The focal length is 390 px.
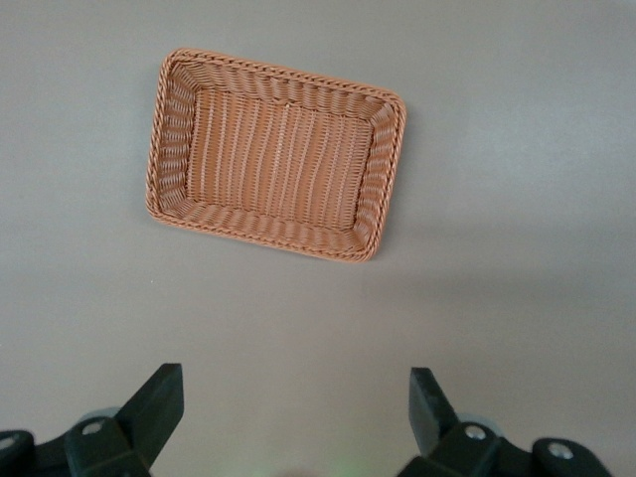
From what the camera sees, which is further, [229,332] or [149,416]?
[229,332]

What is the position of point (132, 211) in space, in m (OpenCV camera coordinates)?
(-0.301, -0.050, 0.613)

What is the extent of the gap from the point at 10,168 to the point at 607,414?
106.5 centimetres

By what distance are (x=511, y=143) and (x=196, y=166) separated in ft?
1.597

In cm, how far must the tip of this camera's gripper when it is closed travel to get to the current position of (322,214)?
45.7

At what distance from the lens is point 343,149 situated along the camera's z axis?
591mm

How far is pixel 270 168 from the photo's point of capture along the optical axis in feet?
1.962

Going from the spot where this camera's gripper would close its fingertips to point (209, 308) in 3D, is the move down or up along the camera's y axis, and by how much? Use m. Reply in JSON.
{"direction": "down", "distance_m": 0.047}

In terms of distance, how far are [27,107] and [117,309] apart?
1.126ft

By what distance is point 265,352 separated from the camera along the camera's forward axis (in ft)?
2.120

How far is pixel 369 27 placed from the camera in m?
0.562

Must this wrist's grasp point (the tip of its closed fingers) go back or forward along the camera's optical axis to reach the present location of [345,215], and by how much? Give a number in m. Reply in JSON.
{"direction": "forward", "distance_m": 0.444}

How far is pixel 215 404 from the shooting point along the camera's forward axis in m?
0.664

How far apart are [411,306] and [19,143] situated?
2.210 ft

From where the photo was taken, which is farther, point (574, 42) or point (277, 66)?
point (574, 42)

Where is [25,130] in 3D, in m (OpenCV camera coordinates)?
(-0.461, -0.175, 0.595)

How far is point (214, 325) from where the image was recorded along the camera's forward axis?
0.641 m

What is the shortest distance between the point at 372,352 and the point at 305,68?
462 mm

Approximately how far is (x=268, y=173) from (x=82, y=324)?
1.335 feet

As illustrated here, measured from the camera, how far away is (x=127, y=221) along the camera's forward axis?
0.615 meters

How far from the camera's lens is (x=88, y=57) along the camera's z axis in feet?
1.888

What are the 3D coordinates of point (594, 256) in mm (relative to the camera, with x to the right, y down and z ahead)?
(438, 23, 610)

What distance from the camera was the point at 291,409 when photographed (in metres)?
0.663

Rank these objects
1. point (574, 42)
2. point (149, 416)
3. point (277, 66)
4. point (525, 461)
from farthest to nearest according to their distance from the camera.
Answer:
point (574, 42) → point (277, 66) → point (149, 416) → point (525, 461)

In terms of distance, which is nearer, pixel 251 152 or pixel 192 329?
pixel 251 152

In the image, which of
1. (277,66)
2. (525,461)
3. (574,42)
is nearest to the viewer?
(525,461)

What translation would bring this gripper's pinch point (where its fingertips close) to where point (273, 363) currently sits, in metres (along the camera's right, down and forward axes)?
(-0.070, 0.141, 0.485)
